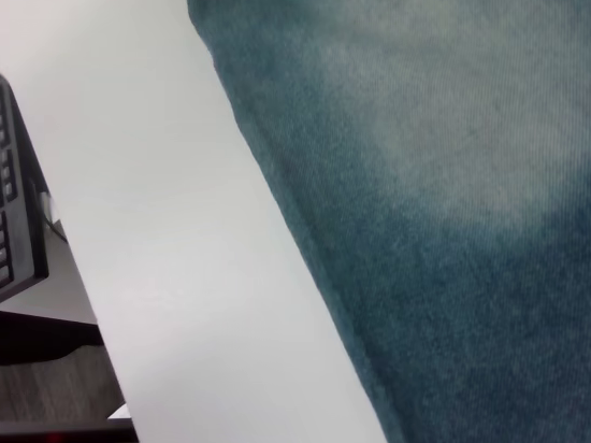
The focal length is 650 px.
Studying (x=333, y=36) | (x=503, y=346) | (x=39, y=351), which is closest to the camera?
(x=503, y=346)

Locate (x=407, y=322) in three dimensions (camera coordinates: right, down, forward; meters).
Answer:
(0.040, 0.036, 0.231)

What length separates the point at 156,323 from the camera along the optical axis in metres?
0.293

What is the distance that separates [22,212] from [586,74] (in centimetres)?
57.3

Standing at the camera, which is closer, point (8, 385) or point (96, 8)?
point (96, 8)

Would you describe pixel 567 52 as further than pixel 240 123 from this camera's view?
No

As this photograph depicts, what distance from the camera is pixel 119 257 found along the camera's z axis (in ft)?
1.027

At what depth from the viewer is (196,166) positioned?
0.993 ft

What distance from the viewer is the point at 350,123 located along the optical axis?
0.263 m

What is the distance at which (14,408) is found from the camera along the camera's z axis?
4.540ft

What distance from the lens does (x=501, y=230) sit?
224 millimetres

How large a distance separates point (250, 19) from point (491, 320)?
17.3cm

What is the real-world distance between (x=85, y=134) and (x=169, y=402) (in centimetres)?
15.1

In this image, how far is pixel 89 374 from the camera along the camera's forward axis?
1298mm

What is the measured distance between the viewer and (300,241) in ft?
0.852

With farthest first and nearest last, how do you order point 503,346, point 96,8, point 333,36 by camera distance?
1. point 96,8
2. point 333,36
3. point 503,346

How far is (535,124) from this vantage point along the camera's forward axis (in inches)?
8.96

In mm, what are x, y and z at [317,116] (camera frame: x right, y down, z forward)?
(9, -44, 272)

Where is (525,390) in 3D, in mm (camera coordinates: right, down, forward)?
(74, 54, 209)

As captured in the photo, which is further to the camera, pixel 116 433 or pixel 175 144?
pixel 116 433

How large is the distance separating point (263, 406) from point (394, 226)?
88 mm

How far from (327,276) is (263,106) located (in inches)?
3.31

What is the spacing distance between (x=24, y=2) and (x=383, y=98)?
256 millimetres
